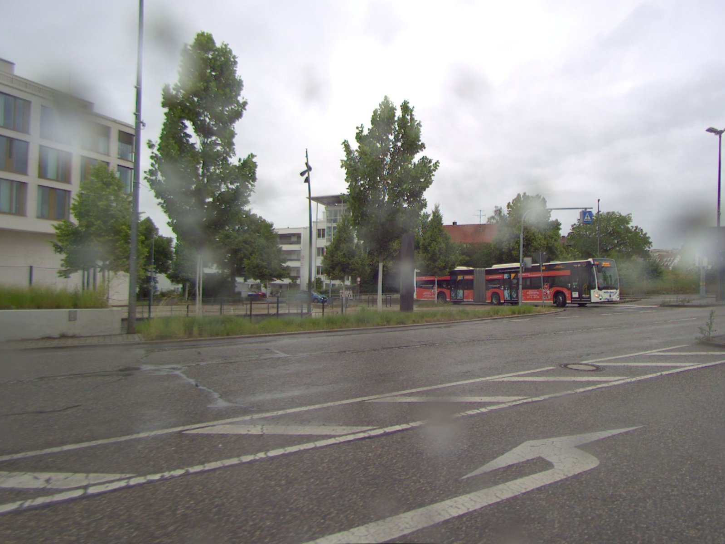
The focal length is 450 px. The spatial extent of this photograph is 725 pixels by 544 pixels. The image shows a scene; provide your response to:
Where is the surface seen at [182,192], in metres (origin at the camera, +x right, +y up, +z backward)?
(-4.70, 2.01, -12.09)

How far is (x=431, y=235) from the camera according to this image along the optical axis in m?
34.0

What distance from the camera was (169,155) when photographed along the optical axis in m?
11.7

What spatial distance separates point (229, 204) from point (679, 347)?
11411 millimetres

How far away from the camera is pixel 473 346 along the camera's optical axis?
9.33 metres

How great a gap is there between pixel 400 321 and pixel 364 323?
4.51 ft

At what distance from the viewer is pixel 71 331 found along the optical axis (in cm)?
1071

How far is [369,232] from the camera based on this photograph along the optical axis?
16.9 metres

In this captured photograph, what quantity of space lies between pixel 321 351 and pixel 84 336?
5904 mm

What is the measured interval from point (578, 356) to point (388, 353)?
354 centimetres

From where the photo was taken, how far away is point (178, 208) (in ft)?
40.7

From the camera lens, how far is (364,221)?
16520 millimetres

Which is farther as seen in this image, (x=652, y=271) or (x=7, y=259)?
(x=652, y=271)

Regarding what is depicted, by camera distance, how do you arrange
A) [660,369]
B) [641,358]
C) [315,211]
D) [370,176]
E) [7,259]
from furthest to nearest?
[315,211] → [7,259] → [370,176] → [641,358] → [660,369]

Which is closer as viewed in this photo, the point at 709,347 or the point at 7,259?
the point at 709,347

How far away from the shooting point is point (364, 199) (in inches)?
634

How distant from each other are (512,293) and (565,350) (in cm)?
2433

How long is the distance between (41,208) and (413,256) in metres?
32.4

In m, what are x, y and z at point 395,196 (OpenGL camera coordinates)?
(1.22, 2.62, -15.98)

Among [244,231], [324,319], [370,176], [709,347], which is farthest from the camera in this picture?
[244,231]

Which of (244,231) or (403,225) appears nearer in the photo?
(403,225)

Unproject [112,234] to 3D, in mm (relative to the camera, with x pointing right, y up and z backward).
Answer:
(-11427, 1673, -21283)

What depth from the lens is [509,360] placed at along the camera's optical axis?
25.4 feet
